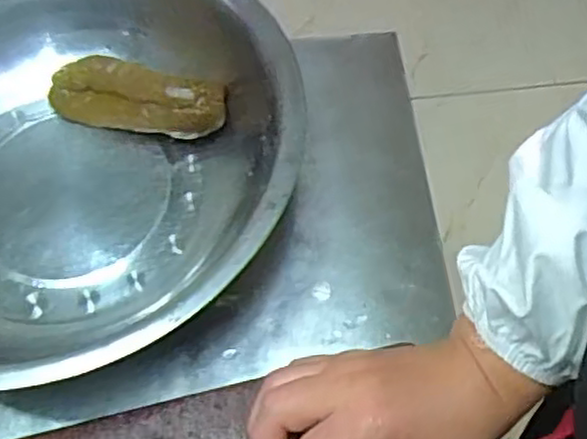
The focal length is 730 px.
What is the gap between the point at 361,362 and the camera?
375 millimetres

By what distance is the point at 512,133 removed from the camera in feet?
4.78

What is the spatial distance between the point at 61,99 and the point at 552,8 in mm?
1597

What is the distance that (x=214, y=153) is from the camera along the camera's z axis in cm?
53.1

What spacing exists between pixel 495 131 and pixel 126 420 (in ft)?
3.91

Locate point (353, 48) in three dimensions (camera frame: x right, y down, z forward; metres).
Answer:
(0.049, -0.139, 0.589)

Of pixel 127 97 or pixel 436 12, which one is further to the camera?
pixel 436 12

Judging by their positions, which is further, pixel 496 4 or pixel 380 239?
pixel 496 4

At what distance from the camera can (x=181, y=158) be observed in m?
0.53

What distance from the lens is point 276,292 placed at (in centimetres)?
48.7

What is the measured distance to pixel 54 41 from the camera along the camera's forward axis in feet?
1.76

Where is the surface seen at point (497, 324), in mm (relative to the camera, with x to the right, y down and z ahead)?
(99, 51, 352)

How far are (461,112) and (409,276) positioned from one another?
1.06 m

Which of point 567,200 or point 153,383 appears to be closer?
point 567,200

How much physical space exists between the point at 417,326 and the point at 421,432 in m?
0.14

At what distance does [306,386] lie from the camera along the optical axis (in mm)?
367

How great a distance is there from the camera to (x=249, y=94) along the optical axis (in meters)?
0.54

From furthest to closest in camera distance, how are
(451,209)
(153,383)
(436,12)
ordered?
(436,12), (451,209), (153,383)

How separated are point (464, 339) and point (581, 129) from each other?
0.12m

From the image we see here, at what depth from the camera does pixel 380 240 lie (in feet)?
1.65

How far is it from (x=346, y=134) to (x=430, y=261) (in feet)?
0.40

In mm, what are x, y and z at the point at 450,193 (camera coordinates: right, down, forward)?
(303, -50, 1398)

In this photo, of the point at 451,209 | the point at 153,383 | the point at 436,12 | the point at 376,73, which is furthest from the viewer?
the point at 436,12
